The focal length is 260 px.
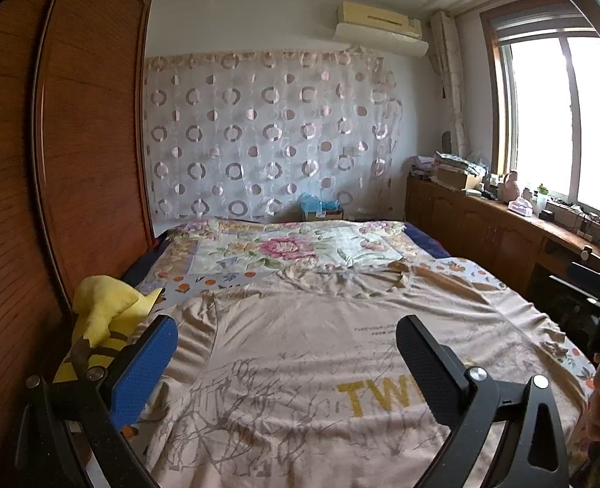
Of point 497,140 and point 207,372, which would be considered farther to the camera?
point 497,140

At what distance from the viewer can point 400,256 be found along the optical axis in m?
1.153

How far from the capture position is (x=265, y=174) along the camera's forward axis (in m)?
2.027

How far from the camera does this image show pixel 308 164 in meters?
2.049

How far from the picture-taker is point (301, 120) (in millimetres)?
1910

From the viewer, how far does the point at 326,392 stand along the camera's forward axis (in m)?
0.233

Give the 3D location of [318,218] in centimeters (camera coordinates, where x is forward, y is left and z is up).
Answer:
(196.8, -13.8, 19.0)

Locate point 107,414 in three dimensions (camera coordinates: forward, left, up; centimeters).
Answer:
(4.2, 4.8, -4.4)

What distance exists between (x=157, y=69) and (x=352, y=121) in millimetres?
1677

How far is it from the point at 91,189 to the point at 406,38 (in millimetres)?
2334

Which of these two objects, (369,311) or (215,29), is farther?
(215,29)

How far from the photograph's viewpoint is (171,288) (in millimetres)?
407

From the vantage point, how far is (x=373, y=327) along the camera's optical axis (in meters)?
0.330

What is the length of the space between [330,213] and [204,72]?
59.94 inches

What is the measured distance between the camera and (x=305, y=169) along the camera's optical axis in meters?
2.062

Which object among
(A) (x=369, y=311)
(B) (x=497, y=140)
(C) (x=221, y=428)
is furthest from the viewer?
(B) (x=497, y=140)

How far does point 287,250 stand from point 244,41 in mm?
1722

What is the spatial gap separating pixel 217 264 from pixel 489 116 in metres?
2.166

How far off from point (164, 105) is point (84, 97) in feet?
4.527

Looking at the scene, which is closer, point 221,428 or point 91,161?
point 221,428

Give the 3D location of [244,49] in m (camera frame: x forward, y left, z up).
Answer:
(1.622, 0.414, 1.538)

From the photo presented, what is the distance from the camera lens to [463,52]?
146.2cm

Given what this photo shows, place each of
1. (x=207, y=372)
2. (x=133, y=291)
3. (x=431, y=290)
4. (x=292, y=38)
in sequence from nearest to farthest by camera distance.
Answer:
(x=207, y=372), (x=431, y=290), (x=133, y=291), (x=292, y=38)
